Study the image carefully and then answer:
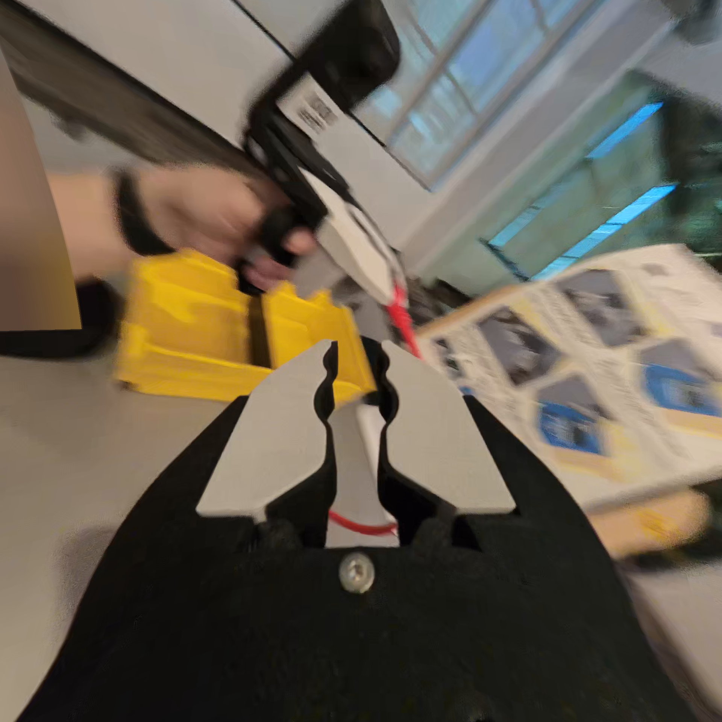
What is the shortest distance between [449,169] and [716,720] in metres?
5.046

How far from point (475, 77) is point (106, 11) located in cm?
256.3

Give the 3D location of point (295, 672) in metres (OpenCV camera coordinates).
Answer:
(-0.009, 0.041, 0.040)

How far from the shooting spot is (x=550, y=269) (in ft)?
16.291

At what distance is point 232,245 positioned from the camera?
225 mm

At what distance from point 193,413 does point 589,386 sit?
1.583 feet

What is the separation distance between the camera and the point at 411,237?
360.9 centimetres

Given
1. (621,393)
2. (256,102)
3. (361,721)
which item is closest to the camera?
(361,721)

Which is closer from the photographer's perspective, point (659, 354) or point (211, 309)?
point (659, 354)

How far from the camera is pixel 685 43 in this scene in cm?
217.4

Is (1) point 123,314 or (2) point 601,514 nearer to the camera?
(2) point 601,514

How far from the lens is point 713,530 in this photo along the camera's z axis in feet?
8.733

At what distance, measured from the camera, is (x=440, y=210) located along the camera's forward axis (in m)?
3.378

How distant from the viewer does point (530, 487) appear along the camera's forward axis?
68 mm

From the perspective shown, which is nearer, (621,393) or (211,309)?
(621,393)

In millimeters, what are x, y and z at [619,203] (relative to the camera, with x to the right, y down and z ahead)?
(3576, -2179, 4184)

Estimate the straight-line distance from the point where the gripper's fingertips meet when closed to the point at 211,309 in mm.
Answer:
403

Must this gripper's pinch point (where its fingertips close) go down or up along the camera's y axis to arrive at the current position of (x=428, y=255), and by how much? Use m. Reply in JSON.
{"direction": "up", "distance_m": 1.188}

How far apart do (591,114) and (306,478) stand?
398.4cm

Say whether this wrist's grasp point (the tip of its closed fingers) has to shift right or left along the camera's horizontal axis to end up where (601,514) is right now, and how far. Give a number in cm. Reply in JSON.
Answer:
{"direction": "right", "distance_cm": 25.8}

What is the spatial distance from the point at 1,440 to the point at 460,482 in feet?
1.230

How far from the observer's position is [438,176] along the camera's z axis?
10.313ft

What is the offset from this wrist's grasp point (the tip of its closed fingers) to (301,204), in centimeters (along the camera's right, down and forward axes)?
(-3.2, -8.2, 2.6)

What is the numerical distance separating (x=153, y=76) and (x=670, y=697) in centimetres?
305.8

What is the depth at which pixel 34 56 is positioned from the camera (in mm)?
1564

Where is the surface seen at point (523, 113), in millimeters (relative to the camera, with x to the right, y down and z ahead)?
(1504, -2287, 2802)

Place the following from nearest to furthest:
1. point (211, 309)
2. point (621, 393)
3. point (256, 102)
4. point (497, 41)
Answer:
point (256, 102) < point (621, 393) < point (211, 309) < point (497, 41)
